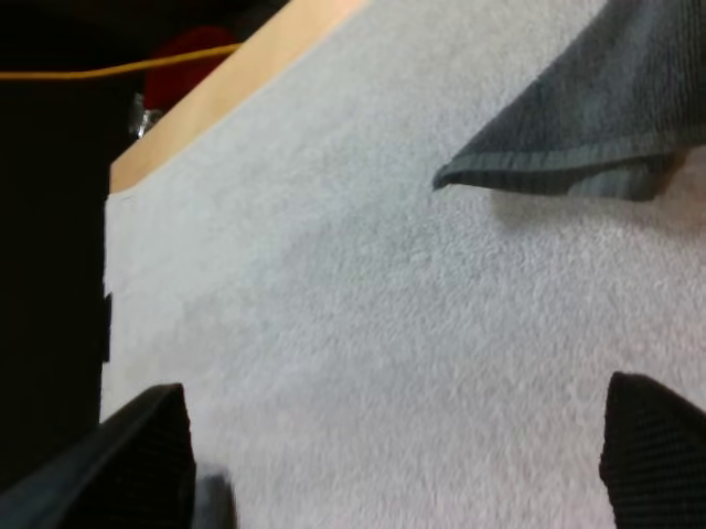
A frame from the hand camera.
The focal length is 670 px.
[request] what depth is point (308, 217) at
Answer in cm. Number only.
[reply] 48.2
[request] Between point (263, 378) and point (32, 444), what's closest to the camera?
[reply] point (263, 378)
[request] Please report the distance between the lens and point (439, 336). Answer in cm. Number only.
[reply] 37.7
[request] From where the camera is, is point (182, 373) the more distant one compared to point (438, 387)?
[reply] Yes.
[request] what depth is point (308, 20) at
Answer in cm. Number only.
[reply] 51.8
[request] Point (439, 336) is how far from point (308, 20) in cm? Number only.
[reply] 28.3
